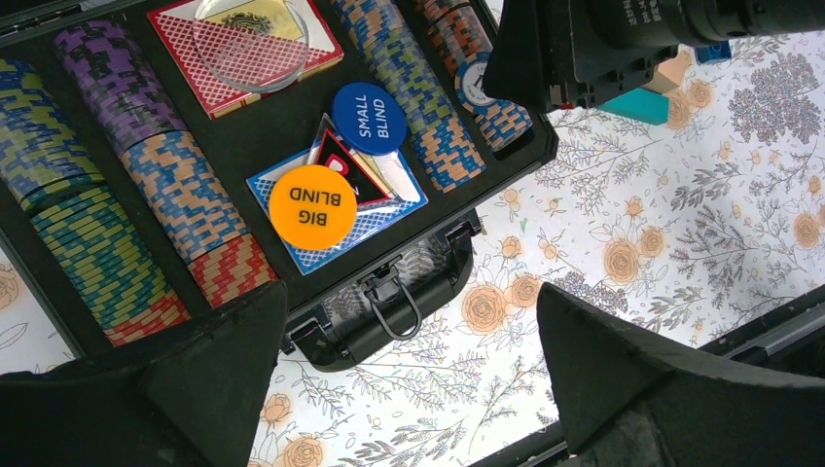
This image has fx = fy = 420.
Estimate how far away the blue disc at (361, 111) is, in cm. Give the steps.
Actual size ≈ 4.8 cm
Endpoints: (340, 89), (397, 147)
Size in pixels = √((397 − 340)² + (147 − 89)²) = 81 px
Distance from the camera = focal length × actual size / size in pixels = 420 × 4.8 / 81 = 24.9 cm
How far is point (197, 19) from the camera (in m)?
0.236
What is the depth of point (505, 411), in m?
0.343
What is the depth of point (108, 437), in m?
0.064
